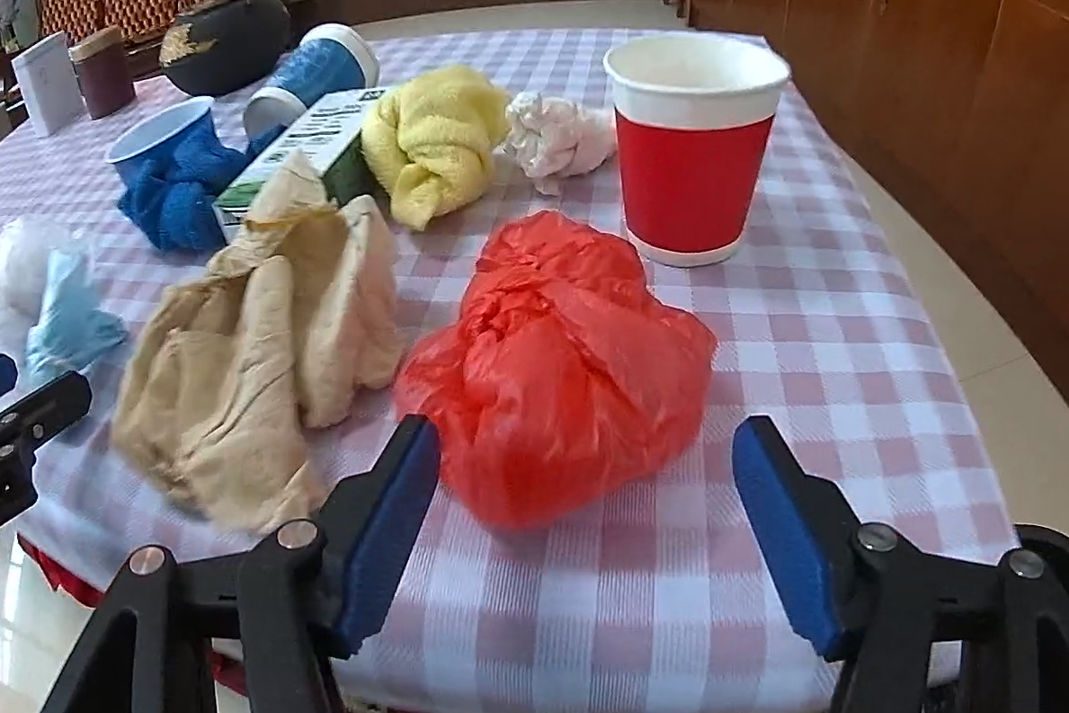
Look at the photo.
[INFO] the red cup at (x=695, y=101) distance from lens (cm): 17
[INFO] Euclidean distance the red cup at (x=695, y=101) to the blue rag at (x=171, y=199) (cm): 26
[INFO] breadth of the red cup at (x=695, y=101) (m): 0.06
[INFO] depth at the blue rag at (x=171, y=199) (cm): 23
